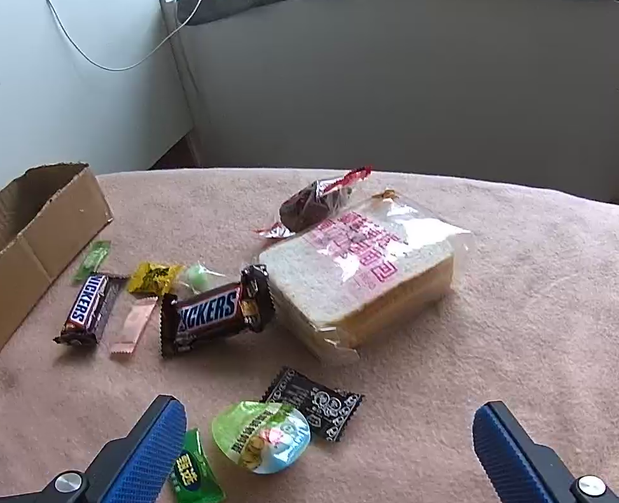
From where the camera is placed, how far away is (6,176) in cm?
43.1

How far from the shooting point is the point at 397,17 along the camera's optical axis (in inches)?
23.24

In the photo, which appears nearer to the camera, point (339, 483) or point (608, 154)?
point (339, 483)

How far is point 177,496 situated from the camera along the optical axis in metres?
0.154

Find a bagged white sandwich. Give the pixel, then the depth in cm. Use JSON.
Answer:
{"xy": [362, 276], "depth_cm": 20.2}

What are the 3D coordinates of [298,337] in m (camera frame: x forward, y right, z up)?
(0.209, -0.006, -0.046)

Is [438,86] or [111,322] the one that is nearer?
[111,322]

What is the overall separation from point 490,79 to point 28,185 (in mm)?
741

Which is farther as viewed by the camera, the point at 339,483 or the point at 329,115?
the point at 329,115

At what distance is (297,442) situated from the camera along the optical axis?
0.158 m

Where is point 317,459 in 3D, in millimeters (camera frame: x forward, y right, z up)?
(167, 3, -98)

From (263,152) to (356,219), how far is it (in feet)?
2.209

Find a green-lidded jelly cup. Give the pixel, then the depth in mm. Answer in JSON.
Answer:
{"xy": [264, 435], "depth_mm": 160}

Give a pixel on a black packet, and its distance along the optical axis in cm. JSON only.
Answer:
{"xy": [318, 401], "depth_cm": 18.3}

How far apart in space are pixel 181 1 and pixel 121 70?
0.197 metres

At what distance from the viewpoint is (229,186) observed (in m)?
0.365

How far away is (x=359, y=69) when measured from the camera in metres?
0.678

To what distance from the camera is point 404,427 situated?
0.571ft

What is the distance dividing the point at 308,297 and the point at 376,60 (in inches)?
23.73

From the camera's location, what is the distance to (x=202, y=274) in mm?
263
